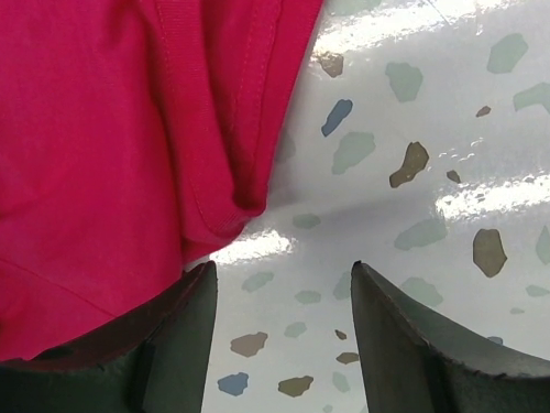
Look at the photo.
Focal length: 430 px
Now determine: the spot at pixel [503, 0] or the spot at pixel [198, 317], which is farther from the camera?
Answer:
The spot at pixel [503, 0].
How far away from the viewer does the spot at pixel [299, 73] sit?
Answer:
16.7 cm.
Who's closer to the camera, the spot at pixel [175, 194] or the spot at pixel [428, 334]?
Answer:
The spot at pixel [428, 334].
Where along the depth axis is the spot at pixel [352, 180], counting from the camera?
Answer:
17.3 cm.
